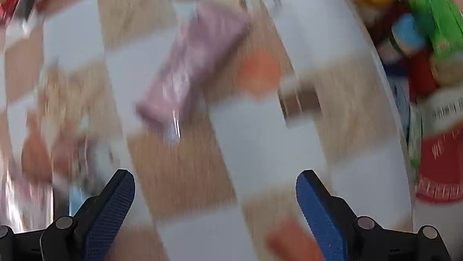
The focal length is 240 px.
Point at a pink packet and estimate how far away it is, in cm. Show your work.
Pixel: (202, 43)
Edge pixels: (151, 127), (228, 8)
Apparent size = √((228 - 151)² + (127 - 8)²) = 142 px
Actual size ≈ 10.2 cm
Depth = focal length · actual size / apparent size = 240 · 10.2 / 142 = 17.2 cm
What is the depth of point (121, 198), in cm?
9.5
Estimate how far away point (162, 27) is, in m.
0.175
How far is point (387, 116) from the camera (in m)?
0.149
